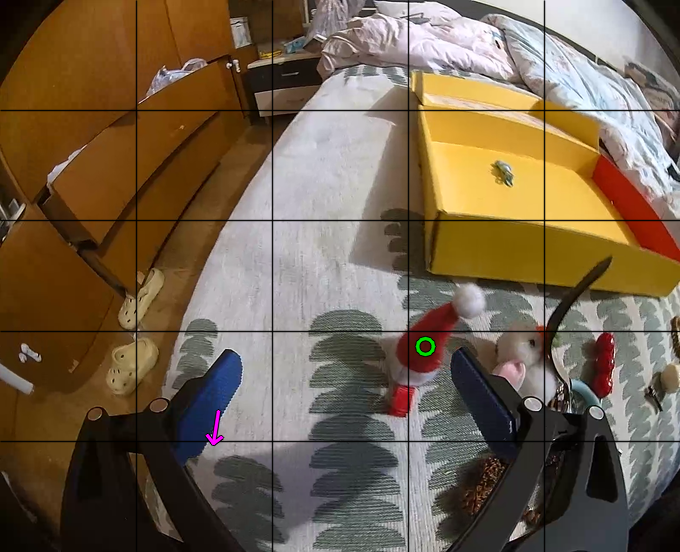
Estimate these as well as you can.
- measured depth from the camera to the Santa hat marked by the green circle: 0.12 metres
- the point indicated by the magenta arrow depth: 0.12 metres
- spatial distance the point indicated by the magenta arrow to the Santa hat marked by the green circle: 0.14 metres
